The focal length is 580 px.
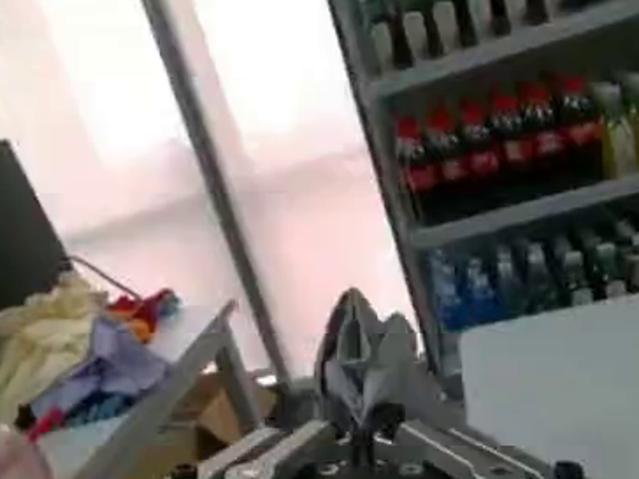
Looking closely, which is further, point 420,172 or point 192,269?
point 192,269

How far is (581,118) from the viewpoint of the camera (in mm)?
1265

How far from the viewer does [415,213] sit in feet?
4.608

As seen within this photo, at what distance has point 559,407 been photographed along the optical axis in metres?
0.455

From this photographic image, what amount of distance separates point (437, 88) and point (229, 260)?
1.000 metres

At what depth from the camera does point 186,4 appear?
1943 millimetres

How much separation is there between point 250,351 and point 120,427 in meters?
1.580

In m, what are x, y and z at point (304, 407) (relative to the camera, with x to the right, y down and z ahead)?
(-0.058, 0.646, 2.188)

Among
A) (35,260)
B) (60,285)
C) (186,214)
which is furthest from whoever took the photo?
(186,214)

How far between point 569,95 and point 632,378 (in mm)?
953

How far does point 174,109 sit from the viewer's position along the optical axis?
6.743 ft

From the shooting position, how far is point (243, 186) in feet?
6.811

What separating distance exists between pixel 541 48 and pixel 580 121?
0.368 metres

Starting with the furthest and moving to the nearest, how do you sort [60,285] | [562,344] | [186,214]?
[186,214] → [60,285] → [562,344]

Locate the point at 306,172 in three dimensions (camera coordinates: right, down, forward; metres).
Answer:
(-0.046, -0.228, 2.021)

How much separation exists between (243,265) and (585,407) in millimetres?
1749

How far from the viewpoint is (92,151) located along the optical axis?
2.149m

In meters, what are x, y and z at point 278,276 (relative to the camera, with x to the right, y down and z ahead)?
(-0.153, 0.138, 2.142)

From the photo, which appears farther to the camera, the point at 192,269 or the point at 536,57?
the point at 192,269

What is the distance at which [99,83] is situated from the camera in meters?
2.074

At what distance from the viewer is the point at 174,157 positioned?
2099 mm

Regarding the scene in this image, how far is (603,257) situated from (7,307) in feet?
3.999
